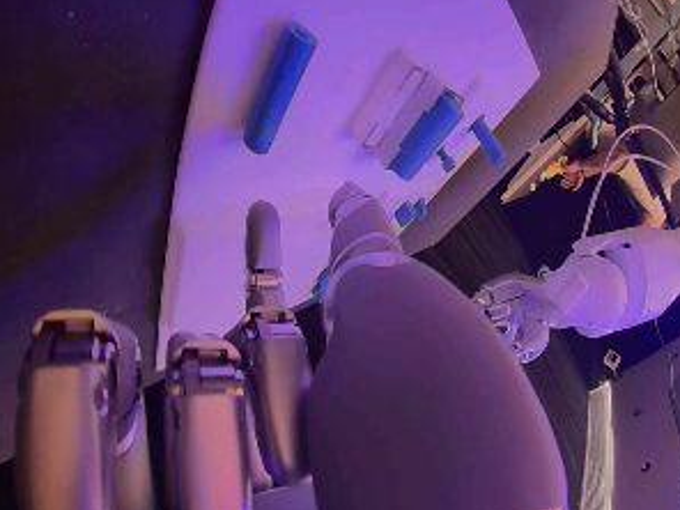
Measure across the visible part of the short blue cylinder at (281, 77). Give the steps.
Physical size ≈ 4.7 cm
Edges: (250, 147), (304, 28)
Size in pixels = √((304 − 250)² + (147 − 28)²) = 131 px
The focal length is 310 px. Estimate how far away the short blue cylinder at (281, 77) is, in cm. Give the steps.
Distance = focal length × physical size / size in pixels = 310 × 4.7 / 131 = 11.1 cm
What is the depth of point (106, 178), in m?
0.112
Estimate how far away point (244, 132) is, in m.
0.130
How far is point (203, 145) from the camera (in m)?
0.130
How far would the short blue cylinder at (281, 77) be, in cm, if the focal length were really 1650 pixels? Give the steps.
Distance = focal length × physical size / size in pixels = 1650 × 4.7 / 131 = 59.2 cm
